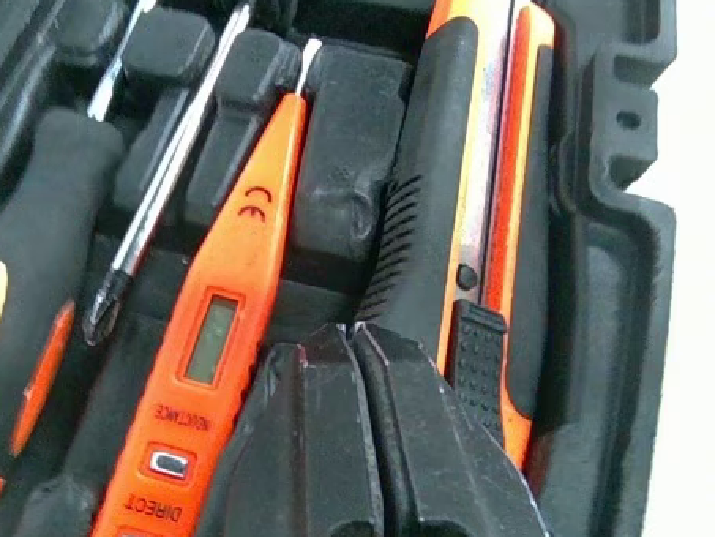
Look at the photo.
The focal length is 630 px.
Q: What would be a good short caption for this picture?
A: Gripper over a black tool case
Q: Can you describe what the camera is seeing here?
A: The camera looks down into a black molded tool case holding an orange tester with a small display, an orange and black utility knife, and some screwdrivers. Dark gripper jaws reach in from the bottom of the view, and a plain white area shows along the right side.
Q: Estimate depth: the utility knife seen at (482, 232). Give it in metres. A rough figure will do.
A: ~0.12 metres
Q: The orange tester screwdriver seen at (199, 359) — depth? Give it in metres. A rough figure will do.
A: ~0.11 metres
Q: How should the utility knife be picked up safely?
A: By its handle, with the blade retracted
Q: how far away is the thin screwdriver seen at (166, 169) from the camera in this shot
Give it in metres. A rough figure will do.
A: ~0.12 metres
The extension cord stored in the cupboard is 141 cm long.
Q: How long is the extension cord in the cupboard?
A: The extension cord is 141 cm long.
